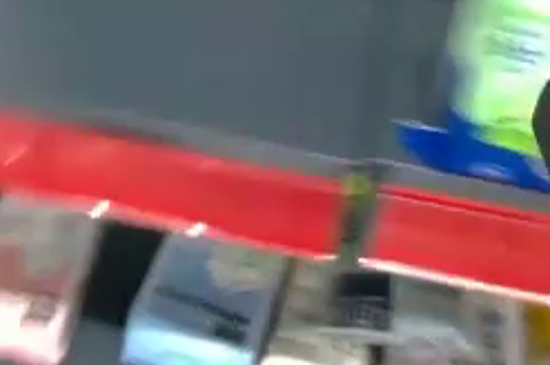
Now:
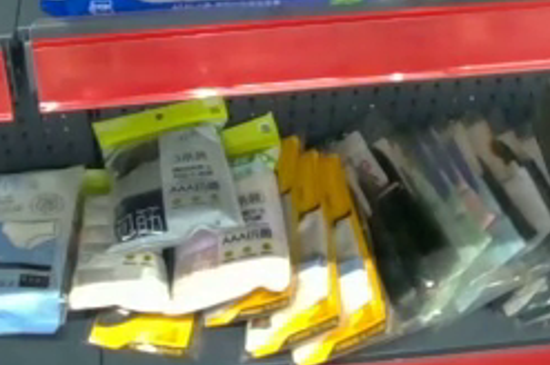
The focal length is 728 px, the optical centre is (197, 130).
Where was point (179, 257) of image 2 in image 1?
[390, 357]
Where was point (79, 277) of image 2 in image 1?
[276, 344]
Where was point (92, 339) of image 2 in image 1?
out of view
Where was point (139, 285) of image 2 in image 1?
out of view
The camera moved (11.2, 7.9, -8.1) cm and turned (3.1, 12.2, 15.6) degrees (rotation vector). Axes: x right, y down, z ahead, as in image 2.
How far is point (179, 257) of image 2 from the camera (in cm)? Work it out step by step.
In image 1: (390, 357)
Lens distortion: small
Without the rotation = (390, 357) rotated by (-3.1, -12.2, -15.6) degrees = (291, 352)
Parallax in x = 291 - 179 = 112 px
Pixels from centre = 291 - 197 = 94 px
Depth = (focal length · move right - pixels from centre · move ahead) / parallax = (728 · 11.2 - 94 · (-8.1)) / 112 = (8153.6 - (-761.4)) / 112 = 8915 / 112 = 79.6 cm
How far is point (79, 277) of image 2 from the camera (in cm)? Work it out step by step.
In image 1: (276, 344)
Lens distortion: small
Without the rotation = (276, 344) rotated by (-3.1, -12.2, -15.6) degrees = (183, 377)
Parallax in x = 183 - 79 = 104 px
Pixels from centre = 183 - 197 = -14 px
Depth = (focal length · move right - pixels from centre · move ahead) / parallax = (728 · 11.2 - (-14) · (-8.1)) / 104 = (8153.6 - 113.4) / 104 = 8040.2 / 104 = 77.3 cm
